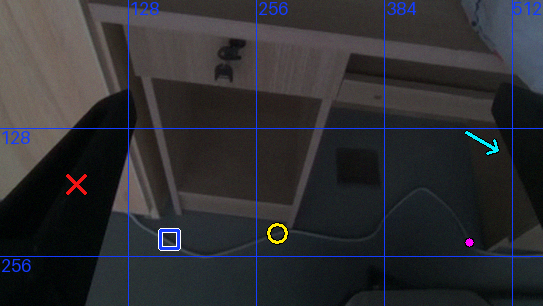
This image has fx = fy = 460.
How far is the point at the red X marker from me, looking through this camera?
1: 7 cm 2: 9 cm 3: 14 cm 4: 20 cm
2
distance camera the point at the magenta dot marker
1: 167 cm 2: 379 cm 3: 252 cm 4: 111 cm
4
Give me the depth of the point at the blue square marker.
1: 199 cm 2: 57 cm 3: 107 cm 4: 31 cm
3
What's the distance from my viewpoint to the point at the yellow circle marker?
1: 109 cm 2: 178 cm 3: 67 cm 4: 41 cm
1
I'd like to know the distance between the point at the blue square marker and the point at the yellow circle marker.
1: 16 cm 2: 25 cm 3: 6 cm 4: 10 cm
2
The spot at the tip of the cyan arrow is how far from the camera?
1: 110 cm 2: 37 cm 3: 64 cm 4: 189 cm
1
